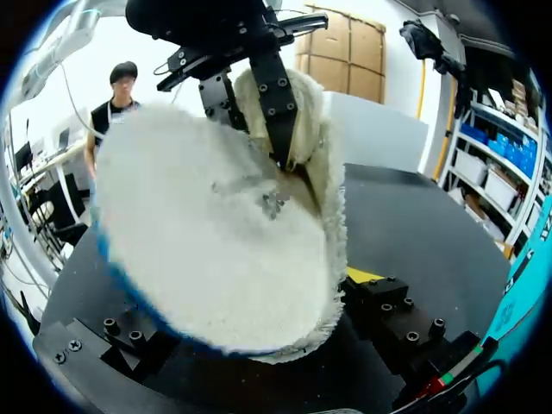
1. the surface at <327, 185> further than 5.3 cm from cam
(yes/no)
Yes
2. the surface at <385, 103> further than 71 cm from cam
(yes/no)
Yes
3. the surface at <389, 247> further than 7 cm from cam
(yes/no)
Yes
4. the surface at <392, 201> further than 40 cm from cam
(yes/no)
No
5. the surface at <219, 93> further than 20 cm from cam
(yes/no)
No
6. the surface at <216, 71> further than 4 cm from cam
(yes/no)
Yes
